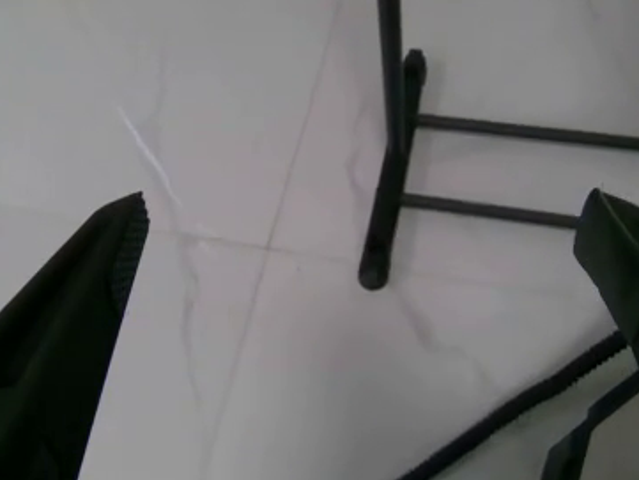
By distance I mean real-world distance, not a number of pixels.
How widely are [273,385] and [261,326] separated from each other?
8.1 cm

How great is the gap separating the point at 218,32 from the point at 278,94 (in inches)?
7.54

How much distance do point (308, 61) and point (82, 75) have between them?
412 millimetres

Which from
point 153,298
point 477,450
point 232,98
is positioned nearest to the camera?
point 477,450

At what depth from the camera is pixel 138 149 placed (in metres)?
0.937

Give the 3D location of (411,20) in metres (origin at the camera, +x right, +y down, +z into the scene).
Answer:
(0.161, -0.383, 0.990)

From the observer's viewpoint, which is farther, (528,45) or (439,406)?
(528,45)

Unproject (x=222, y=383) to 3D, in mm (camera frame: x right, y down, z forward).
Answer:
(-127, 188, 761)

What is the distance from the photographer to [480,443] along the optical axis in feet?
2.267

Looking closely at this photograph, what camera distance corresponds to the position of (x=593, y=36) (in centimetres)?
92.8

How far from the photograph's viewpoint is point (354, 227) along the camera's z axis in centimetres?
83.2

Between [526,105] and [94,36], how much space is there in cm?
78.2

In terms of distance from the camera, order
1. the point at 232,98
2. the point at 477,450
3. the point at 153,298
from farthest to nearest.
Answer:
the point at 232,98, the point at 153,298, the point at 477,450

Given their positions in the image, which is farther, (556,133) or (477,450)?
(556,133)

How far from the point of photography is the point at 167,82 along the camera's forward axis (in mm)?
993

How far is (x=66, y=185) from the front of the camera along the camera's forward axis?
922mm

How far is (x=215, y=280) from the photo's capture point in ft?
2.699

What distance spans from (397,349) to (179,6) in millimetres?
758

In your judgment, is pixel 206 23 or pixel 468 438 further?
pixel 206 23

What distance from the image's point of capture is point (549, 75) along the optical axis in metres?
0.906

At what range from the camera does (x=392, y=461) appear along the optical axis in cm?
69.6

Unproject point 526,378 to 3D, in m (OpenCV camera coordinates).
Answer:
(0.256, 0.170, 0.716)

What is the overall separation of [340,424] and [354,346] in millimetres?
100
